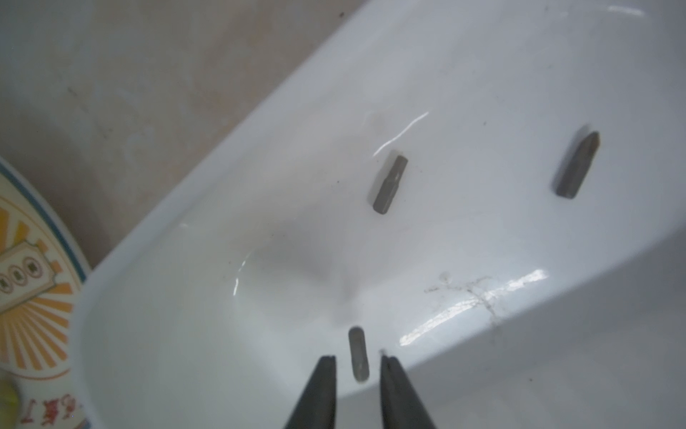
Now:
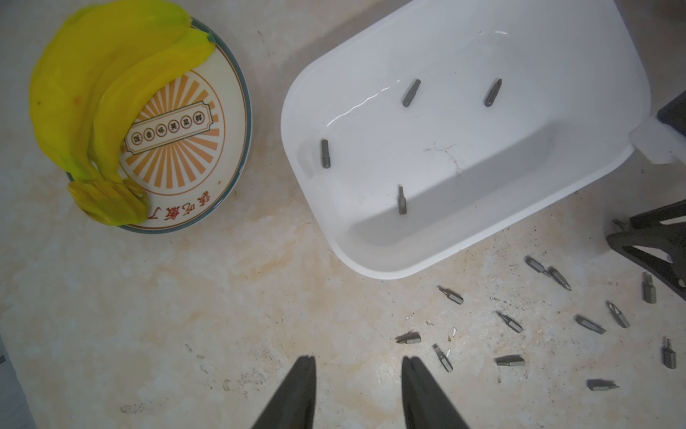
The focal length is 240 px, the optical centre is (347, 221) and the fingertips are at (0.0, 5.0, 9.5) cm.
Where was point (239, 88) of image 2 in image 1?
[54, 234]
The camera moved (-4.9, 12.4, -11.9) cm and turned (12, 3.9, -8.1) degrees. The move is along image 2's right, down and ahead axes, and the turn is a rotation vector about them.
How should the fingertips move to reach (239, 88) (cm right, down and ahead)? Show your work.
Same point in image 1: (54, 234)
Lens distortion: small
Without the rotation = (54, 234) rotated by (-12, -3.9, 8.1) degrees = (2, 241)
Disparity in x = 2 − 239 = -237 px
Pixels from centre = 2 − 347 = -345 px
Depth = (focal length × move right − pixels from centre × move ahead) ÷ disparity = (240 × (-4.9) − (-345) × (-11.9)) ÷ (-237) = (-1176 − 4105.5) ÷ (-237) = -5281.5 ÷ (-237) = 22.3 cm
Right of the camera ≈ -10.1 cm
Down from the camera ≈ -11.6 cm
Offset = (right, down, depth) − fingertips = (-10.1, -11.6, 22.3) − (0.0, 5.0, 9.5) = (-10.1, -16.6, 12.8) cm
Between the fingers? no
